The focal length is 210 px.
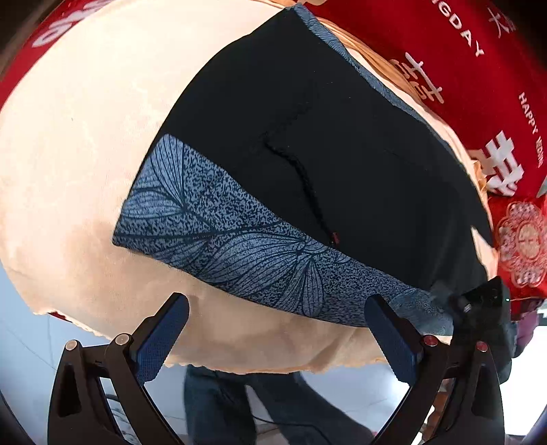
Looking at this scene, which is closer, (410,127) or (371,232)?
(371,232)

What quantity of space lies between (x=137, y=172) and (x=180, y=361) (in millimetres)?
125

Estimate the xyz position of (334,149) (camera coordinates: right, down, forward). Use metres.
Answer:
(0.046, -0.063, 0.145)

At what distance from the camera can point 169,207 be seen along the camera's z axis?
96 millimetres

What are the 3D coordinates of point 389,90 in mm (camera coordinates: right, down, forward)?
(192, -235, 249)

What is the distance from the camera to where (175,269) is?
107 mm

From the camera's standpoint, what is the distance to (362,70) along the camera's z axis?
21.8 centimetres

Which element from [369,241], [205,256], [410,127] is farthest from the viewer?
[410,127]

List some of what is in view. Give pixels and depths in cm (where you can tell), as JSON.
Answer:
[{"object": "black pants", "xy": [308, 144], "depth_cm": 13.4}, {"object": "beige cloth", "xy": [75, 137]}]

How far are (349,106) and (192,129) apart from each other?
0.507ft

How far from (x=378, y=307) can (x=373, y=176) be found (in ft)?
0.375

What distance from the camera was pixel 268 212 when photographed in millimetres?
116

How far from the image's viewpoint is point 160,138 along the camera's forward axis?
98 millimetres

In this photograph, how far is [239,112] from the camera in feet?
0.371

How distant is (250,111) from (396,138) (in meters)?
0.191

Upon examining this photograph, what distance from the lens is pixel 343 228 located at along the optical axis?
13.8 cm

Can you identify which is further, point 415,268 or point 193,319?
point 415,268

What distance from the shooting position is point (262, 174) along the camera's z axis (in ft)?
0.384
